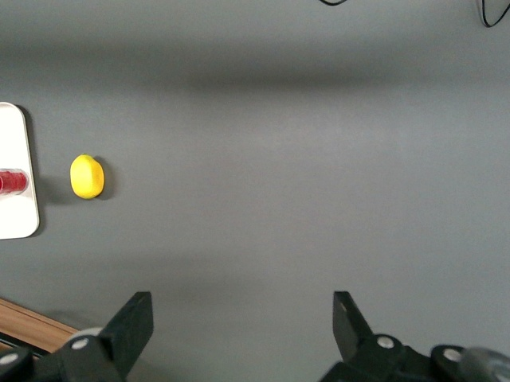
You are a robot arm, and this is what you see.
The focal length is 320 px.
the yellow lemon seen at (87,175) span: 0.076 meters
